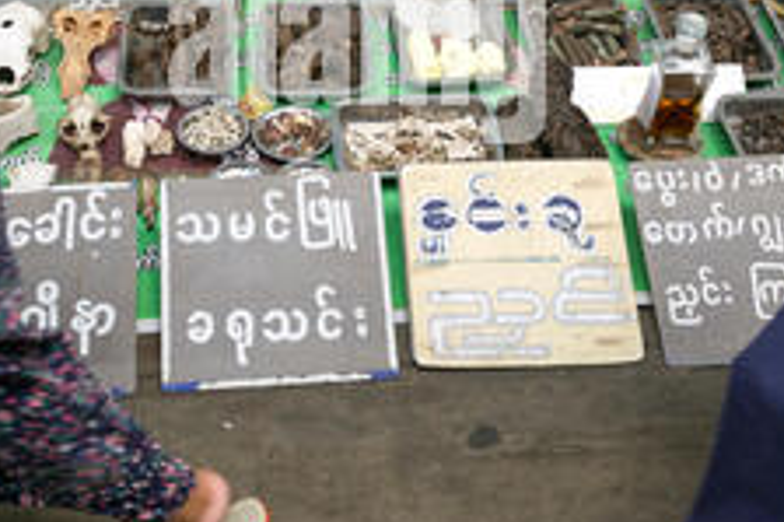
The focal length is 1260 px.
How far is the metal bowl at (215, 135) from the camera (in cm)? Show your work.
Edge pixels: (174, 131), (248, 131)
True size ≈ 18.9 cm
Apparent size = 248 - 174 = 74 px
Depth = focal length · true size / apparent size = 1260 · 18.9 / 74 = 321.8 cm
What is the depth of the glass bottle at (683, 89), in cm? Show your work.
Edge pixels: (692, 11), (672, 149)
True size ≈ 34.0 cm
Apparent size = √((692 - 672)² + (149 - 11)²) = 139 px
Depth = focal length · true size / apparent size = 1260 · 34.0 / 139 = 308.2 cm
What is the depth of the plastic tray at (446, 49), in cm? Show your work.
Edge pixels: (398, 54), (512, 54)
True size ≈ 30.2 cm
Apparent size = 512 - 398 = 114 px
Depth = focal length · true size / apparent size = 1260 · 30.2 / 114 = 333.8 cm
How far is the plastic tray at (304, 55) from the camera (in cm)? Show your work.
Edge pixels: (257, 60), (363, 60)
True size ≈ 28.1 cm
Apparent size = 363 - 257 = 106 px
Depth = focal length · true size / apparent size = 1260 · 28.1 / 106 = 334.0 cm
